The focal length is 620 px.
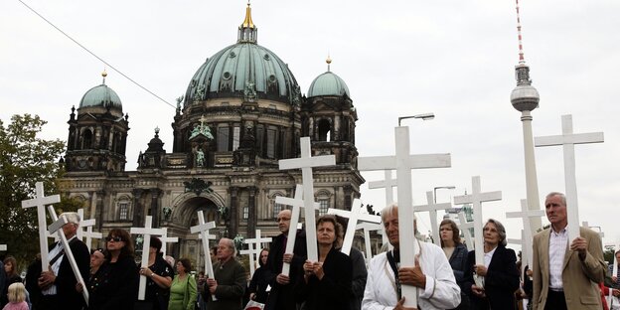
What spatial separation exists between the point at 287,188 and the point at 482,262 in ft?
153

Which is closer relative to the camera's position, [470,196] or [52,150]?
[470,196]

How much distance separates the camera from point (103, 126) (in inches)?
2408

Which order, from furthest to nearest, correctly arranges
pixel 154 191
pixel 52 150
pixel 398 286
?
pixel 154 191
pixel 52 150
pixel 398 286

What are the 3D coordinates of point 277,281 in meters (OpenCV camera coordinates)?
(-0.35, 1.37, 6.71)

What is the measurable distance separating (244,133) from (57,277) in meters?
52.0

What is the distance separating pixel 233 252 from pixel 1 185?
83.4ft

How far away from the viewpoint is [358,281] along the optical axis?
20.9 feet

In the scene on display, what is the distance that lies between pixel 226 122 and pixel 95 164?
512 inches

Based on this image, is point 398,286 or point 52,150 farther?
point 52,150

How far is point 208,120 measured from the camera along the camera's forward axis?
61844 mm

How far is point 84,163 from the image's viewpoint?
195ft

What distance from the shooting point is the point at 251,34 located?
72.0 m

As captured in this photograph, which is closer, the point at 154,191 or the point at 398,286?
the point at 398,286

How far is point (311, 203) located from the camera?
6469 mm

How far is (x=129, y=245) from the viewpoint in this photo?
7504mm

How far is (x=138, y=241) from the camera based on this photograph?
50250 millimetres

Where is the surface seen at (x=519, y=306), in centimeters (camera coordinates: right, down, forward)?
(333, 241, 991)

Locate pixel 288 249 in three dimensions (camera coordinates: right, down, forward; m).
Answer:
(-0.24, 1.04, 6.85)

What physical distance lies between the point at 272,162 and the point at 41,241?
166ft

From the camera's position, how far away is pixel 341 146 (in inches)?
2185

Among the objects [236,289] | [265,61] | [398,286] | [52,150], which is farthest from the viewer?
[265,61]

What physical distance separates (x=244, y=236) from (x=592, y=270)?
4799 centimetres
